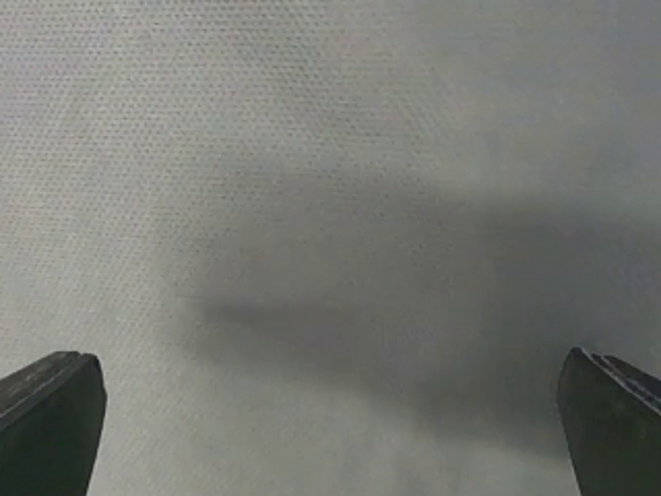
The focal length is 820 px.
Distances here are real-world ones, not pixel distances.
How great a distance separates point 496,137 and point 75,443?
0.090 metres

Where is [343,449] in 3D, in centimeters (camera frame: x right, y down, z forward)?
(0.3, 4.4, 17.7)

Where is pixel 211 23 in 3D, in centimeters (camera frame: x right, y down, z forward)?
(-2.3, -4.3, 15.6)

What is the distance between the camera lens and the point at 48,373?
0.417 feet

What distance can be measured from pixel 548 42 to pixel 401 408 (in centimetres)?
7.8

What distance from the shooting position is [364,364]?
169 millimetres

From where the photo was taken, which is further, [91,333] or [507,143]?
[91,333]

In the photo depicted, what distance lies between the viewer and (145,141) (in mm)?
168

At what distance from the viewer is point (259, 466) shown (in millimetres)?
185

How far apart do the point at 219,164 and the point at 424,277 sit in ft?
0.154

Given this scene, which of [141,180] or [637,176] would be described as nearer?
[637,176]

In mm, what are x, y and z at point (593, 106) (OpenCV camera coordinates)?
(45, -24, 139)

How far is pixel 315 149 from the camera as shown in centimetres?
15.8

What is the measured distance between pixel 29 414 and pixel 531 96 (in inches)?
3.80

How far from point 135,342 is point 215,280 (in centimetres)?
2.8

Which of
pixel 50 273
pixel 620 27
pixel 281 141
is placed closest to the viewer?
pixel 620 27

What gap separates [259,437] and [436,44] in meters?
0.094

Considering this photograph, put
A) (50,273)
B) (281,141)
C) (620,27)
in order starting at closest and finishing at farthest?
1. (620,27)
2. (281,141)
3. (50,273)

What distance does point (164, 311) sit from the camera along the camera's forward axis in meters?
0.180

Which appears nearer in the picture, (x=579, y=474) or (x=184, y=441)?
(x=579, y=474)

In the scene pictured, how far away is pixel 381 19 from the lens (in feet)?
0.479

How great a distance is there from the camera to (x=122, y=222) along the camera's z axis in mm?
176

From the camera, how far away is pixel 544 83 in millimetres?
141
